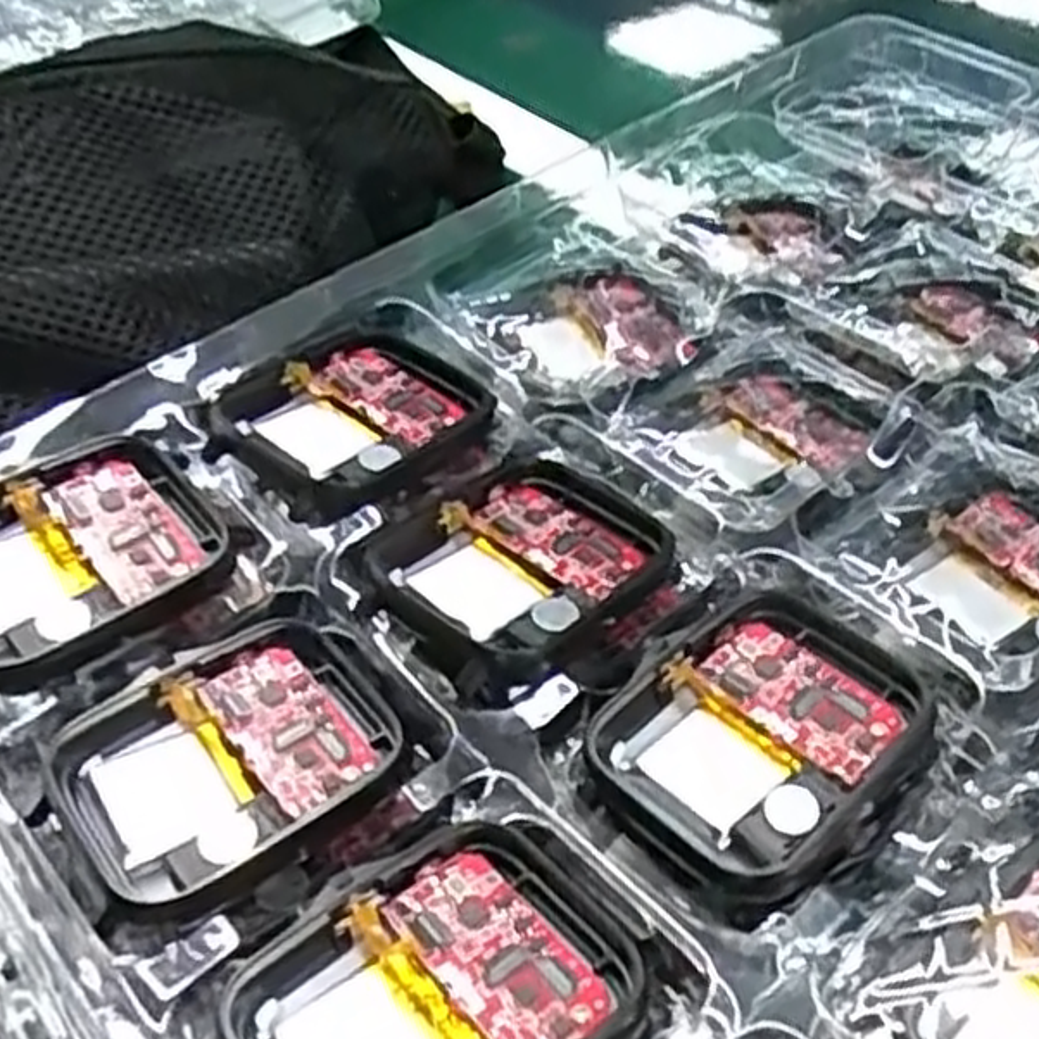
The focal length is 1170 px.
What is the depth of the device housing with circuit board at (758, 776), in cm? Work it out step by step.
Endpoints: (874, 642), (665, 868)
Actual span ≈ 4.4 cm
Span in pixels = √((874 − 665)² + (868 − 642)²) = 308 px
Distance = focal length × actual span ÷ span in pixels = 1170 × 4.4 ÷ 308 = 16.7 cm
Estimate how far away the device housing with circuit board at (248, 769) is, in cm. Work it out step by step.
Endpoints: (71, 845), (378, 678)
Actual span ≈ 5.0 cm
Span in pixels = √((378 − 71)² + (845 − 678)²) = 349 px
Distance = focal length × actual span ÷ span in pixels = 1170 × 5.0 ÷ 349 = 16.8 cm
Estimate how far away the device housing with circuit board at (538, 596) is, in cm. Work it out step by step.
Endpoints: (426, 654), (610, 487)
Actual span ≈ 4.1 cm
Span in pixels = √((610 − 426)² + (654 − 487)²) = 248 px
Distance = focal length × actual span ÷ span in pixels = 1170 × 4.1 ÷ 248 = 19.3 cm
